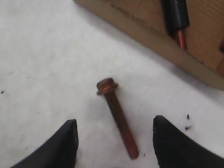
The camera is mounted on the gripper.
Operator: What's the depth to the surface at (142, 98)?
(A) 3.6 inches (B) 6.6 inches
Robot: (B) 6.6 inches
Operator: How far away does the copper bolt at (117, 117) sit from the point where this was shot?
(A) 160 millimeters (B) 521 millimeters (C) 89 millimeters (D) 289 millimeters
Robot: (A) 160 millimeters
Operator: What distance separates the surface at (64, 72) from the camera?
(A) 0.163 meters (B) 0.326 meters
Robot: (A) 0.163 meters
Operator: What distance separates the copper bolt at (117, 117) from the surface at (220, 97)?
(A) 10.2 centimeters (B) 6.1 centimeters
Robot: (A) 10.2 centimeters
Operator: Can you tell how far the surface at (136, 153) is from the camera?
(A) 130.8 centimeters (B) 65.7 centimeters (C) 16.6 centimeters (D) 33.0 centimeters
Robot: (C) 16.6 centimeters
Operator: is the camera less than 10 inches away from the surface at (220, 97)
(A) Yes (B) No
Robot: (A) Yes
